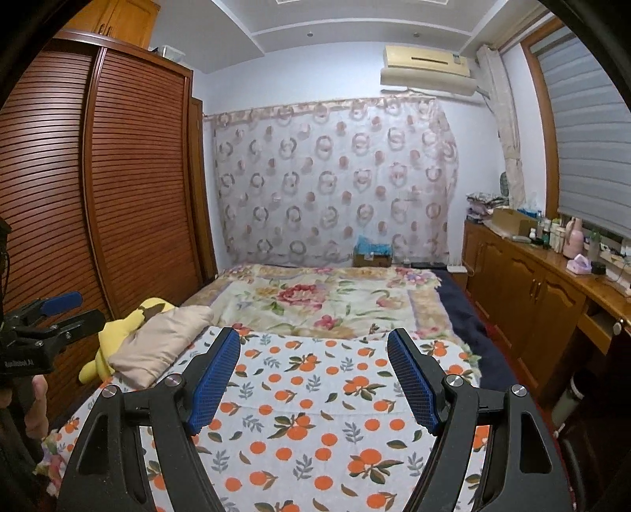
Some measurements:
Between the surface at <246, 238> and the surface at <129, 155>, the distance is 4.9 feet.
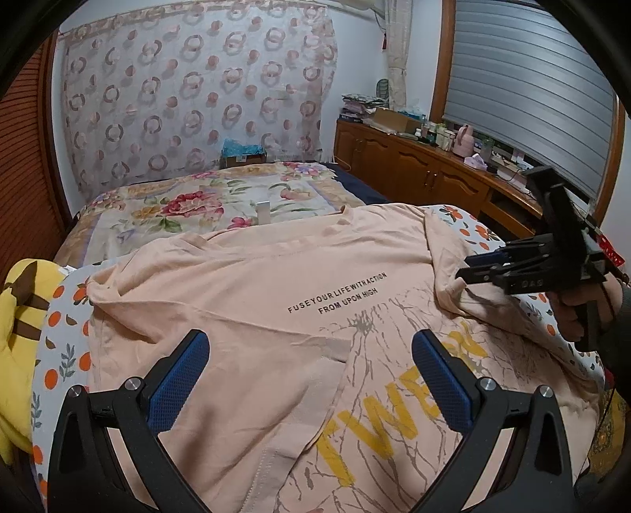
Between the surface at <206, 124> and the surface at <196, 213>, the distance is 3.6 feet.
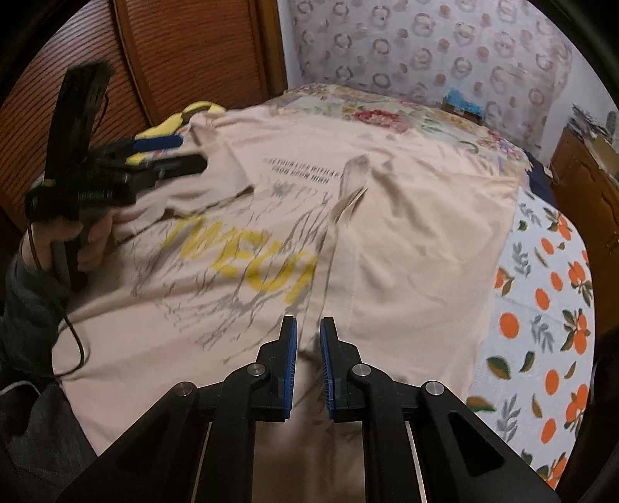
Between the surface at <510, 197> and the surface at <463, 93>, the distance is 5.6 feet.
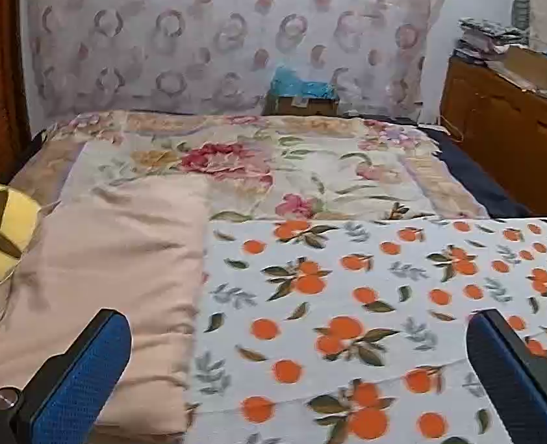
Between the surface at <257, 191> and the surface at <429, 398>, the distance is 2.5 feet.
